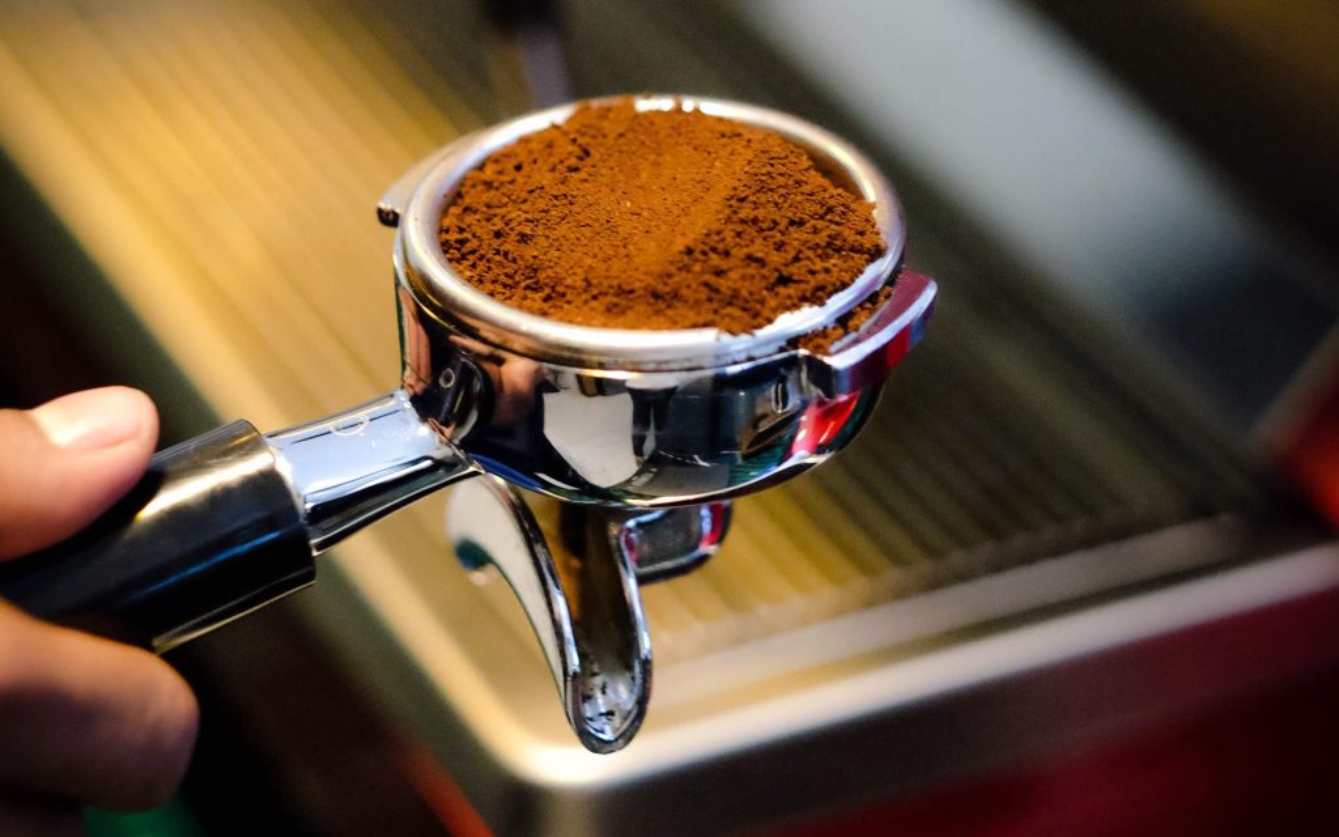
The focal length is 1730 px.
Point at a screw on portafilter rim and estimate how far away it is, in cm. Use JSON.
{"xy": [624, 340], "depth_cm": 21.7}
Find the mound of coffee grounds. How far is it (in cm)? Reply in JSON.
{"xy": [658, 225], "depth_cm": 24.2}
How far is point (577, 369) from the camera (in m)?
0.22
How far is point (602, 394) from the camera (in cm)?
22.0
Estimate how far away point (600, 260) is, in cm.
23.6
